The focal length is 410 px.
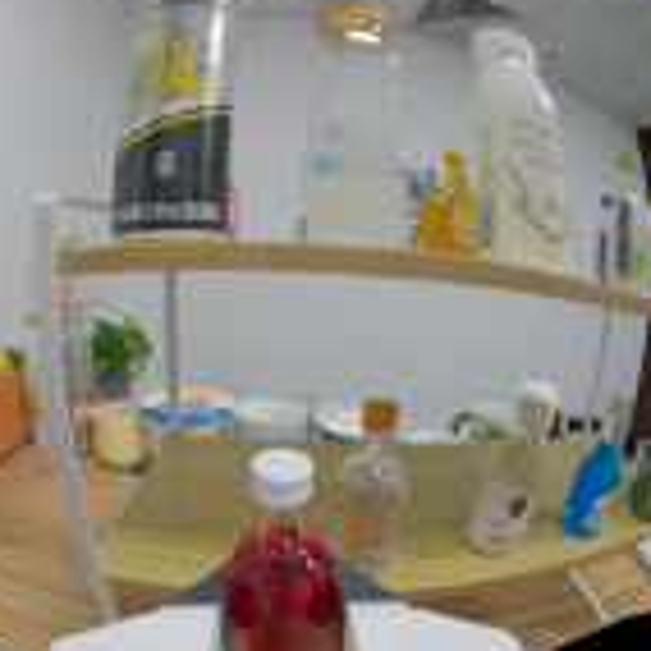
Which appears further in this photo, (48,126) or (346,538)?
(48,126)

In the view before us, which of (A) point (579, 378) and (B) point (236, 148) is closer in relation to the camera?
(B) point (236, 148)

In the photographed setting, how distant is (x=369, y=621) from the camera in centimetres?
7.6

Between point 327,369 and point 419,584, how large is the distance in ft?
6.100

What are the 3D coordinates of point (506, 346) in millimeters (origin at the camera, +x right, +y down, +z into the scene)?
(1042, 91, 2130)

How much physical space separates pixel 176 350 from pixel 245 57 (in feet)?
6.825

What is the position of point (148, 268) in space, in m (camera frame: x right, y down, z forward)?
(-0.066, -0.023, 0.142)

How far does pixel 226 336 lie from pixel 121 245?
6.143ft

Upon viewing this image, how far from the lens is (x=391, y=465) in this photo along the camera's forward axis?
0.188 metres

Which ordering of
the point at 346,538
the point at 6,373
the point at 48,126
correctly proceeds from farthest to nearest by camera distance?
the point at 48,126 > the point at 6,373 > the point at 346,538

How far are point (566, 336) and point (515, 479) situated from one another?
2.419 metres

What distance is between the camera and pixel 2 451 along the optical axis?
481 millimetres

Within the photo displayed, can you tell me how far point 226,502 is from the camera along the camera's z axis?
0.252 metres

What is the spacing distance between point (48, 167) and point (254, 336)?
1.258m

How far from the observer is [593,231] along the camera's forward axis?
6.874 ft

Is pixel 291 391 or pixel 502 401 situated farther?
pixel 502 401

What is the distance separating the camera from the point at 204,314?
1.935 meters

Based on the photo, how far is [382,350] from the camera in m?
2.057

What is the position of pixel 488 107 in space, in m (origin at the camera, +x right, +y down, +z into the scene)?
(0.089, -0.117, 0.175)

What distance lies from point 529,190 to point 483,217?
31 millimetres

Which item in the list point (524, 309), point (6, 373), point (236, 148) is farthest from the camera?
point (524, 309)

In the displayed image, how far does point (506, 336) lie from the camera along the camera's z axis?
2123mm

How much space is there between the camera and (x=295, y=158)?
1.881m
